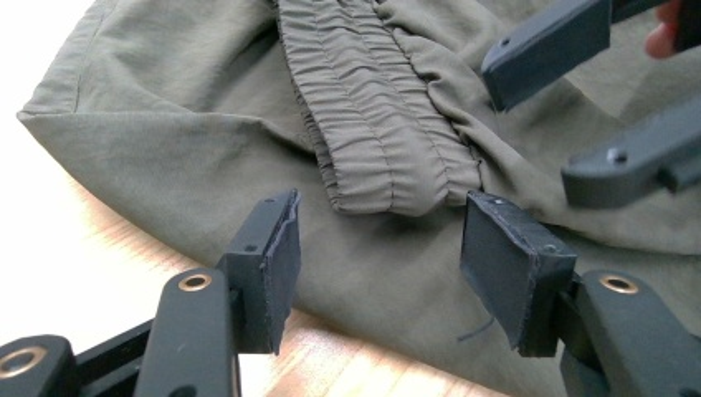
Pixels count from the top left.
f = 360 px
Tell which is farther away: the surface at <280, 86> or the gathered elastic waistband near <384, 124>. the surface at <280, 86>
Tell which is farther away: the surface at <83, 27> or the surface at <329, 96>. the surface at <83, 27>
Tell which is farther away: the surface at <549, 129> or the surface at <248, 154>. the surface at <549, 129>
How far into the scene is the surface at <475, 156>, counting from the camera, in cm? Round it. 11 cm
Roughly how far is the gathered elastic waistband near <384, 124> from the surface at <318, 187> in the actual scene, in cm? Round it. 3 cm
